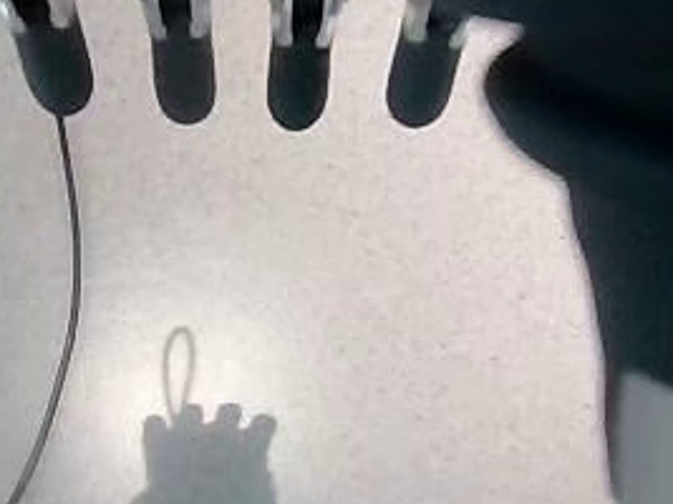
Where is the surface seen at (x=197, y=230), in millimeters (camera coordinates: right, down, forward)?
(-94, -14, 536)

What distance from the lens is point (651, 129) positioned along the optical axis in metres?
0.07

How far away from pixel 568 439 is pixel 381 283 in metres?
0.16

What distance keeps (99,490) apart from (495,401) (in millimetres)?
262

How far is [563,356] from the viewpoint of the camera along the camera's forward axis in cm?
54.2

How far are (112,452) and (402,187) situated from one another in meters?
0.27

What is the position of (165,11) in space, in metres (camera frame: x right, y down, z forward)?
(-0.037, -0.051, 0.178)

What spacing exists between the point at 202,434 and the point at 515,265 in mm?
244

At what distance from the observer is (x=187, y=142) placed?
0.56 m

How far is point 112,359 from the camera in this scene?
49.2cm

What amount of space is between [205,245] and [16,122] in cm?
15.5

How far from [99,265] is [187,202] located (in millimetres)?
74

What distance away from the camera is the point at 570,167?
7.5 centimetres

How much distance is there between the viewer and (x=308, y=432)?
0.49 metres

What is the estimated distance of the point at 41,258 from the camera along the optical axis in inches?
20.08

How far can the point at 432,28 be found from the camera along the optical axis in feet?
0.59

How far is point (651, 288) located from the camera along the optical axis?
0.08 meters

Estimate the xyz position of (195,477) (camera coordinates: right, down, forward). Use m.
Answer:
(-0.088, 0.141, 0.472)
